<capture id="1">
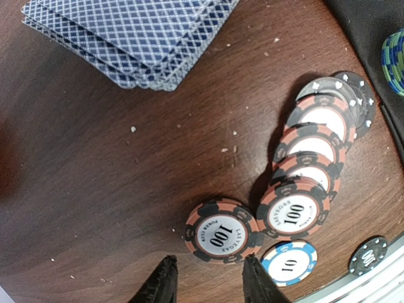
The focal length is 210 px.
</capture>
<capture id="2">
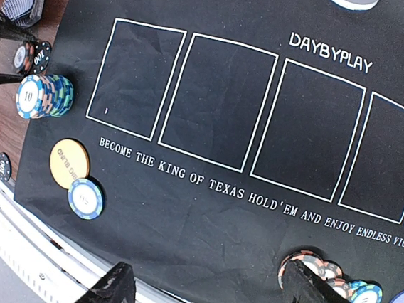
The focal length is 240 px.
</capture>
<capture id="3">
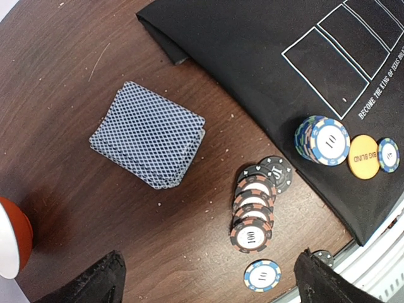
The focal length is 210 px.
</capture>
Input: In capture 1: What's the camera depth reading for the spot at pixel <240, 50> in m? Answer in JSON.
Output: {"answer_m": 0.094}
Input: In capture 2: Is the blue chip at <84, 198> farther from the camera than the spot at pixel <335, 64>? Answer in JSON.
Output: {"answer": true}
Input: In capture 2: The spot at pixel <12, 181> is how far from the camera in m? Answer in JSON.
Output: {"answer_m": 0.239}
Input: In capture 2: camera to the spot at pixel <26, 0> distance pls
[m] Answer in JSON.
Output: {"answer_m": 0.188}
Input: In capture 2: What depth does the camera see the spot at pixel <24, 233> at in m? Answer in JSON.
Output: {"answer_m": 0.239}
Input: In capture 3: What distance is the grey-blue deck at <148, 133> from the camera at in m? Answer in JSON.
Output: {"answer_m": 0.186}
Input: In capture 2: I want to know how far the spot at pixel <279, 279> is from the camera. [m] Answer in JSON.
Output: {"answer_m": 0.176}
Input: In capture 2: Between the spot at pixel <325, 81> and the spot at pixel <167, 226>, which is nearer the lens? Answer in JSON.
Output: {"answer": "spot at pixel <325, 81>"}
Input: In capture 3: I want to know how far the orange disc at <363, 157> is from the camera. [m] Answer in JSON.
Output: {"answer_m": 0.189}
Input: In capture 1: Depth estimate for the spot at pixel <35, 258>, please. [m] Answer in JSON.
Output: {"answer_m": 0.136}
